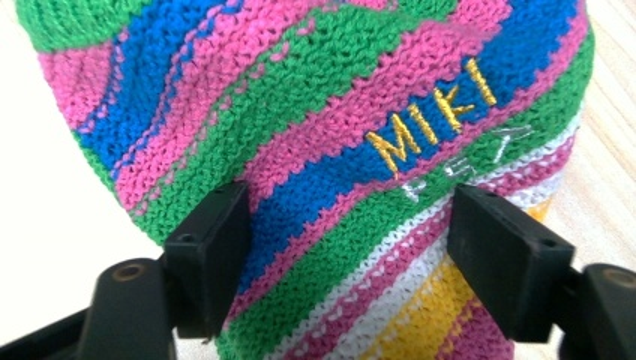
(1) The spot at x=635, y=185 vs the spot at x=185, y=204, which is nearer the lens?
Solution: the spot at x=185, y=204
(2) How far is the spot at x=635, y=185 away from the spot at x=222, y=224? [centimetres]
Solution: 15.8 centimeters
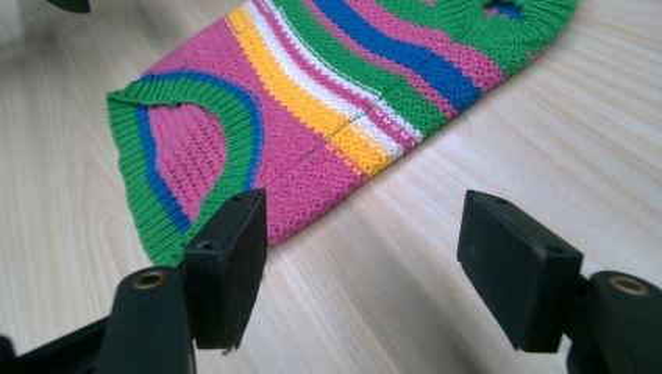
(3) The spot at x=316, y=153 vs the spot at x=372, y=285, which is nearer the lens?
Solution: the spot at x=372, y=285
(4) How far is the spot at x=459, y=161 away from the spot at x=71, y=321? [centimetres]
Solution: 19.8 centimeters
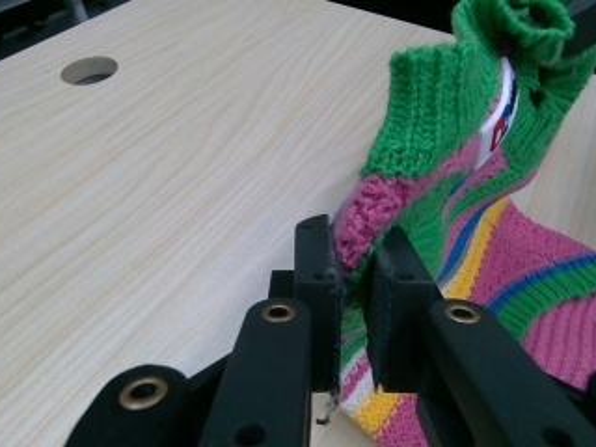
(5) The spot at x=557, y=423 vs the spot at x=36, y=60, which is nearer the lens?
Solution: the spot at x=557, y=423
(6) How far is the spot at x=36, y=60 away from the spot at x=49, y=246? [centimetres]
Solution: 23.8 centimeters
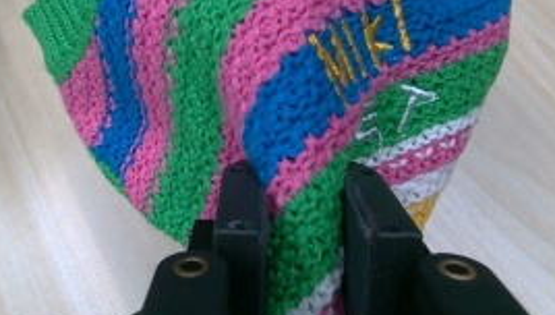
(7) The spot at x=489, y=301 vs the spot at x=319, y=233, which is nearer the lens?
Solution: the spot at x=489, y=301
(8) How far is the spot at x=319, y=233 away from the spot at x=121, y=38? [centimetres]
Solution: 6.7 centimeters
